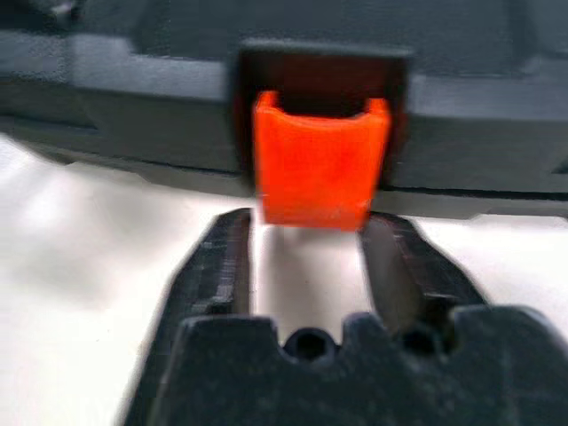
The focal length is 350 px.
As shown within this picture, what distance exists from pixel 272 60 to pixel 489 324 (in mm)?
61

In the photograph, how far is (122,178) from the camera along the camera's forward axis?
125mm

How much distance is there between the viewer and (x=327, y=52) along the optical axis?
0.07 m

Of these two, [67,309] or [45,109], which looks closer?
[45,109]

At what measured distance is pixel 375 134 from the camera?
72 mm

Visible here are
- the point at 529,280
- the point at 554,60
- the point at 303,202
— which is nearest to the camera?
the point at 554,60

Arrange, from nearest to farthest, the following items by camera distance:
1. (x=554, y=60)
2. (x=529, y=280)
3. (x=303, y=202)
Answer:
(x=554, y=60), (x=303, y=202), (x=529, y=280)

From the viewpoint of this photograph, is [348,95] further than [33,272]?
No

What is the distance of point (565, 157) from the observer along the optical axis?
0.07 metres

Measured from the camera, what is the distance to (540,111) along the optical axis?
0.207 ft

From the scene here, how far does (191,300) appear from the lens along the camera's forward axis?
0.212 ft

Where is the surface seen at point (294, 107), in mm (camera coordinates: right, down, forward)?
(3, -22, 75)

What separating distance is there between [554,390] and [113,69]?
9.2 centimetres

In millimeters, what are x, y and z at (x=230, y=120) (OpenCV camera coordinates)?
(-10, -18, 72)

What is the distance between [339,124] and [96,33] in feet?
0.17

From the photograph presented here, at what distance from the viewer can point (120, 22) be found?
72 mm

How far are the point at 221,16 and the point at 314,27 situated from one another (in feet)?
0.06

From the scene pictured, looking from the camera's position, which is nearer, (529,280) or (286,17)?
(286,17)

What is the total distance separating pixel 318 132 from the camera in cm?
7.2

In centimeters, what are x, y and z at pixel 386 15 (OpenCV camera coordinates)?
(2.2, -3.9, 7.0)

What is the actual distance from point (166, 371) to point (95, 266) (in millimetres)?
73

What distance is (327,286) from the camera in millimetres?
109
